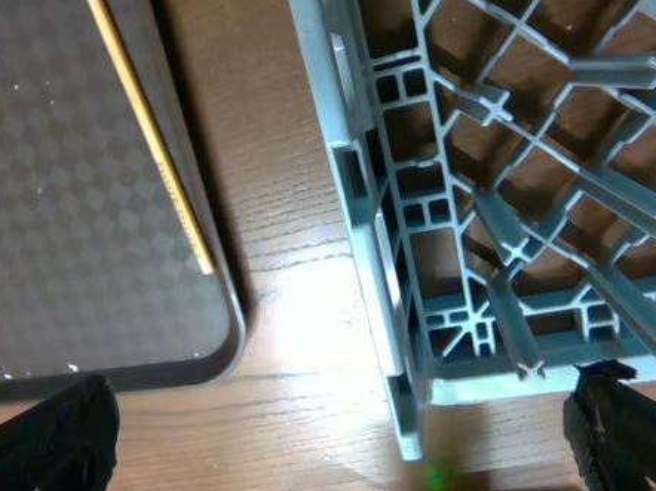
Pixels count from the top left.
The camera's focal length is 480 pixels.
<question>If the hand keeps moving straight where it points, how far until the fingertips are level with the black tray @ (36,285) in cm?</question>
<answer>20.9 cm</answer>
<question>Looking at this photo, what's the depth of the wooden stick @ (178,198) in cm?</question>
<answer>28.7 cm</answer>
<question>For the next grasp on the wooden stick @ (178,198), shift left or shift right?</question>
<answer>left</answer>
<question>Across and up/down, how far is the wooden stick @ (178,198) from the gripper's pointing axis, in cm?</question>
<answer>left by 9.4 cm, then down by 2.5 cm</answer>
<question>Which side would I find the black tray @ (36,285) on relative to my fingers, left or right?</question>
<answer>left</answer>
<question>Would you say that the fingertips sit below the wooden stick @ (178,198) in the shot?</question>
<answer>yes</answer>
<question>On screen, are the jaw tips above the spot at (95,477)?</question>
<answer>yes</answer>
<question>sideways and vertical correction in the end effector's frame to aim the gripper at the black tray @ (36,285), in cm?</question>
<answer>left by 20.3 cm, then down by 9.2 cm</answer>
